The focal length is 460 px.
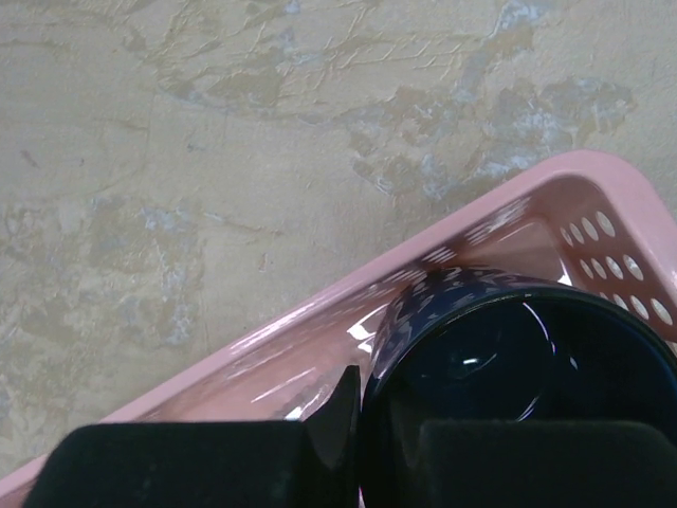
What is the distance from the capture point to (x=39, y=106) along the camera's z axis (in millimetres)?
280

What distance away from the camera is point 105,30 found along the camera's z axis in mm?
267

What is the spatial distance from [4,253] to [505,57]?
297 millimetres

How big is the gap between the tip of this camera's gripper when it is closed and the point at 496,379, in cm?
4.6

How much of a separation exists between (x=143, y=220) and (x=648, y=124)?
0.251 meters

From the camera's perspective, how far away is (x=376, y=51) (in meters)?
0.220

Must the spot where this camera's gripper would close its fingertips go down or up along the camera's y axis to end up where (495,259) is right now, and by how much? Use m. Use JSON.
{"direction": "up", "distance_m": 0.035}

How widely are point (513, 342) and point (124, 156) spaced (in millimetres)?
224

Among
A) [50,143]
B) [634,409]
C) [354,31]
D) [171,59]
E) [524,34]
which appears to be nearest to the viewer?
[634,409]

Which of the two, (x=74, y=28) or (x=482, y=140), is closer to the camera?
(x=482, y=140)

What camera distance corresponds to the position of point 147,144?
0.847ft

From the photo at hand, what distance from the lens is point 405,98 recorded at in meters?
0.215

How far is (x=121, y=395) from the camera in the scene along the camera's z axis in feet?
0.859

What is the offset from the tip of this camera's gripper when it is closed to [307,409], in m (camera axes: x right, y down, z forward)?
(-0.027, 0.038, 0.082)

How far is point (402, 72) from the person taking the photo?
216 millimetres

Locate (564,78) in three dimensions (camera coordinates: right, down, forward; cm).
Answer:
(10.0, -7.7, 19.3)

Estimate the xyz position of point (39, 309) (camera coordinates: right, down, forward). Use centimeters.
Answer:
(-17.1, 3.2, 27.9)

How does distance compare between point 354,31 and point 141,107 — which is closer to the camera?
point 354,31

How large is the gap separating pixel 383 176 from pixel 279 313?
0.085 meters

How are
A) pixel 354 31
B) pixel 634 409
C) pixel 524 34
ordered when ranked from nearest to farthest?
pixel 634 409 → pixel 524 34 → pixel 354 31

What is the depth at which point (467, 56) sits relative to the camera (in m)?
0.206

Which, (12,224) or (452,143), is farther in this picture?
(12,224)

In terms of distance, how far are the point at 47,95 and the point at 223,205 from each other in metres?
0.131

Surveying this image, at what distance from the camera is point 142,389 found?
258mm

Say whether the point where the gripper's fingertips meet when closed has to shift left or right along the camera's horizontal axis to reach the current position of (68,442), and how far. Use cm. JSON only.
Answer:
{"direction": "left", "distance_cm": 3.3}

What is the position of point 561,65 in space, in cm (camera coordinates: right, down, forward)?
(9.8, -8.3, 19.4)

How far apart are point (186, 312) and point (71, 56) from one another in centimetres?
16.1
